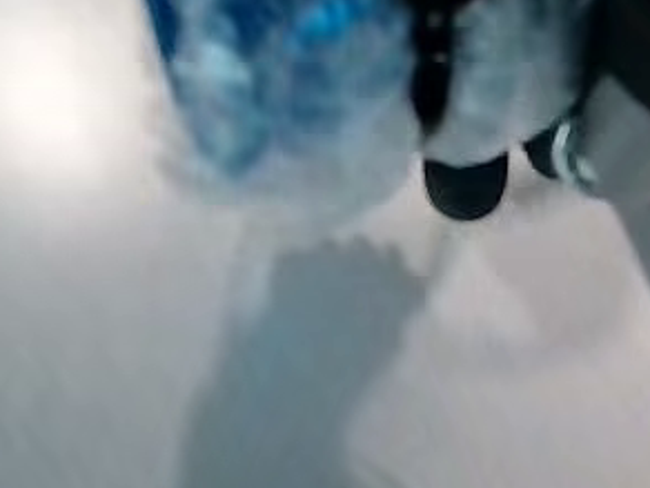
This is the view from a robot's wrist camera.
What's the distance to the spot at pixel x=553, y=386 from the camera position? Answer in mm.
475 millimeters
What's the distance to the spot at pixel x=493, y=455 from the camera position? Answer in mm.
464 millimeters
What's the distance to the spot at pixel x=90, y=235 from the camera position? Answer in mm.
438 millimeters
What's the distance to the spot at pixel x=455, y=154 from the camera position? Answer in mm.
129 millimeters
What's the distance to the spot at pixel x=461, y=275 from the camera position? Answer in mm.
471 millimeters
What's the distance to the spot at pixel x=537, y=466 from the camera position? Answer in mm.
468 millimeters
